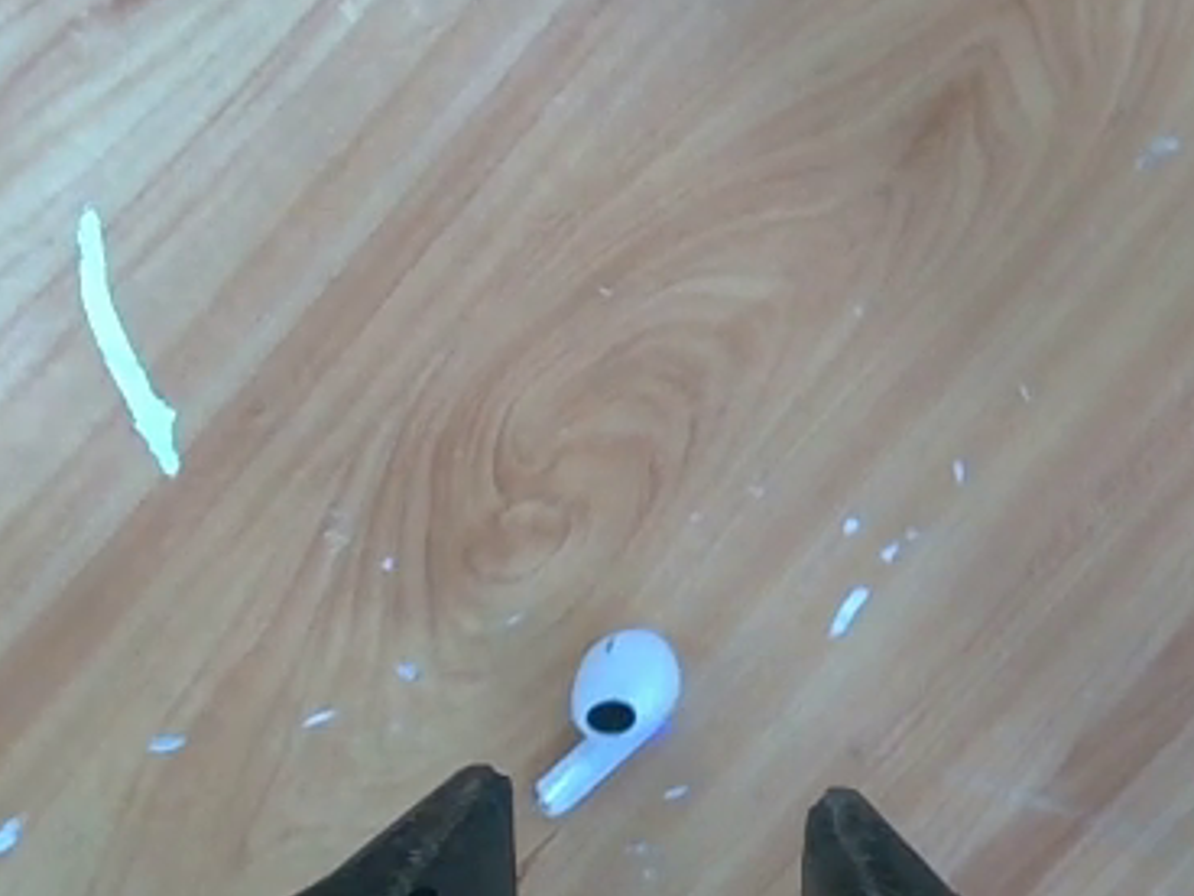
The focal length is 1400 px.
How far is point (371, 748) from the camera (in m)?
0.20
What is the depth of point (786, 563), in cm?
20.7
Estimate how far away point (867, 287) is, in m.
0.20
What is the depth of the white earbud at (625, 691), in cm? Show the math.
Real size ≈ 2.7 cm
Endpoints: (588, 793), (647, 632)
Size in the image = √((647 − 588)² + (793 − 632)²) = 171 px
Distance = focal length × real size / size in the image = 1400 × 2.7 / 171 = 22.1 cm
